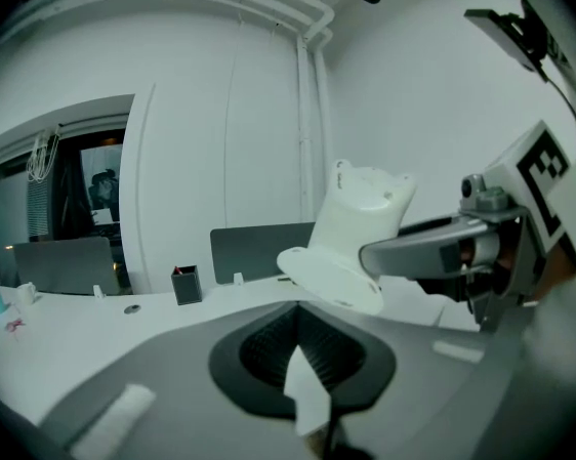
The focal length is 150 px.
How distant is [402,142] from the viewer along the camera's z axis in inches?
25.51

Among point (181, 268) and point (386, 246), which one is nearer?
point (386, 246)

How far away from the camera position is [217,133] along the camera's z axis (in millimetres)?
742

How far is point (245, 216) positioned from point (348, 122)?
94.6 centimetres

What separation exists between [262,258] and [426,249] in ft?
2.071

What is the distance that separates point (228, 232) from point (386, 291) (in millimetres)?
661

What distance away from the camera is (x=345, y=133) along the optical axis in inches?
36.55

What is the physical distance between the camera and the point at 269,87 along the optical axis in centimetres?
84.1

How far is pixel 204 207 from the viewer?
0.761 metres

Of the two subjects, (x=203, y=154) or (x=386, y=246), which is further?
(x=203, y=154)

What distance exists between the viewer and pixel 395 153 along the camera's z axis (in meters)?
0.695

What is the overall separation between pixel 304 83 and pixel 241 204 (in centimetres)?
104.6

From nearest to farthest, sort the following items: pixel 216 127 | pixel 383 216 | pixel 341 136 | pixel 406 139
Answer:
1. pixel 383 216
2. pixel 406 139
3. pixel 216 127
4. pixel 341 136

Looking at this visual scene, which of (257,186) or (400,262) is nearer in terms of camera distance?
(400,262)

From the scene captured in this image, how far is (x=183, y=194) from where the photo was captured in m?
0.702

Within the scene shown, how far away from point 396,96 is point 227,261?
1242 mm

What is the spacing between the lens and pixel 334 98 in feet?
3.112

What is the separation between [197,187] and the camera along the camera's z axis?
731 mm

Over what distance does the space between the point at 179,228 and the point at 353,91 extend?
55.49 inches

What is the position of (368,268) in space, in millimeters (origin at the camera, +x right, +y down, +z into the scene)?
(69, 34, 122)

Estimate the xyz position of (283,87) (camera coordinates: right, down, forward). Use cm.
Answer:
(-3.9, -105.5, 89.1)

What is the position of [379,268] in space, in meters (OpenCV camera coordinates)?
(0.075, 0.033, 0.114)

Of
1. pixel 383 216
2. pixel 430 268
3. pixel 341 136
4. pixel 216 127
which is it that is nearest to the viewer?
pixel 430 268
